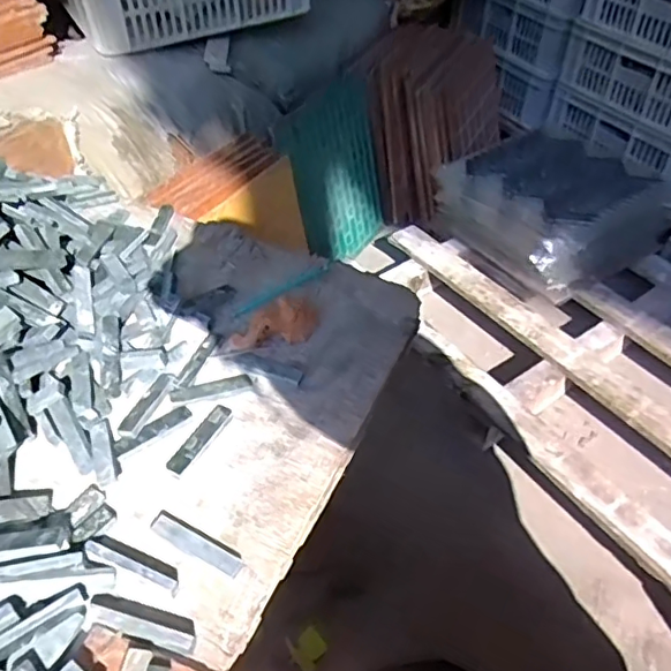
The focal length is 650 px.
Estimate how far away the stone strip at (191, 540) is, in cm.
39.4
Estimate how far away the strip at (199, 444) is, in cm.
45.9
